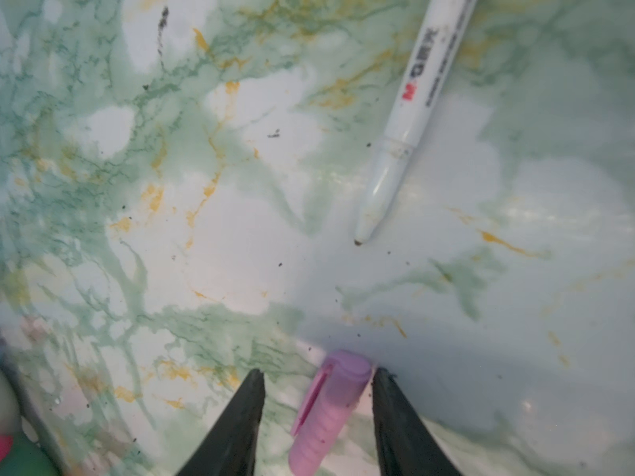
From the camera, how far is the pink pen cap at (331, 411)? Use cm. 9.3
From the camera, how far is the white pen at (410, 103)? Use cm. 6.7
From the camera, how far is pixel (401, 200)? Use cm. 8.2
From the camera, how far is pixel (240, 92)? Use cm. 9.8
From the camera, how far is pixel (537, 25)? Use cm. 6.0
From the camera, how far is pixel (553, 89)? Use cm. 6.1
